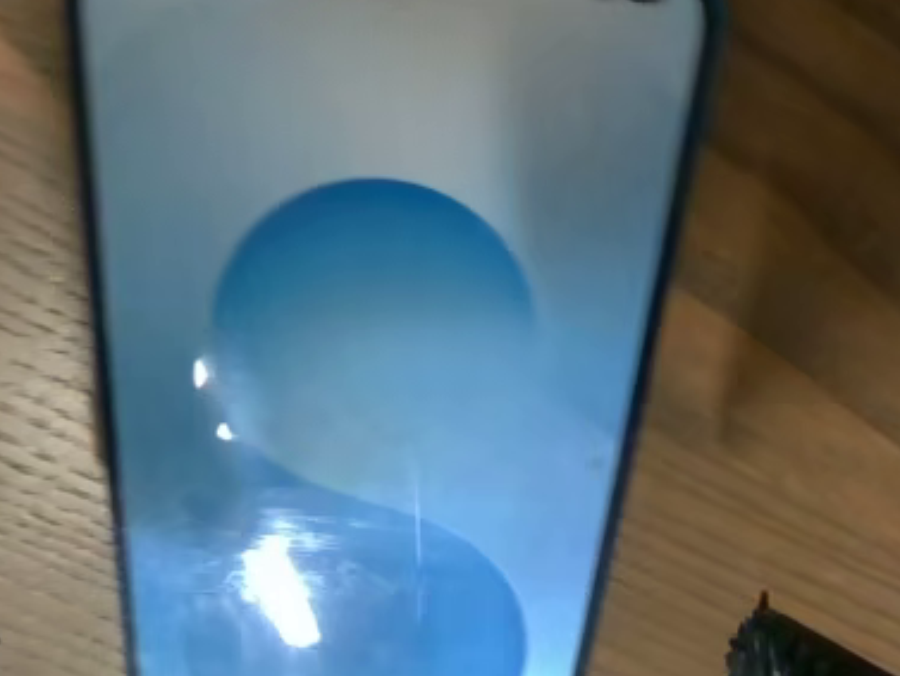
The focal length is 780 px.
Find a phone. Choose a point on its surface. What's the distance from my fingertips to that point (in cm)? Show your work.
Where the fingertips would meet: pixel (354, 651), depth: about 9.5 cm
Phone: pixel (390, 123), depth: about 9.2 cm
Ahead = object depth - fingertip depth = 9.2 - 9.5 = -0.3 cm
Right of the fingertips: about 0.4 cm
Down from the fingertips: about -6.4 cm
Straight-line distance = sqrt(ahead^2 + right^2 + down^2) = sqrt((-0.3)^2 + 0.4^2 + (-6.4)^2) = 6.4 cm
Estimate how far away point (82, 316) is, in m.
0.111
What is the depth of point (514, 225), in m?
0.097
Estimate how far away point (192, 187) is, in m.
0.095
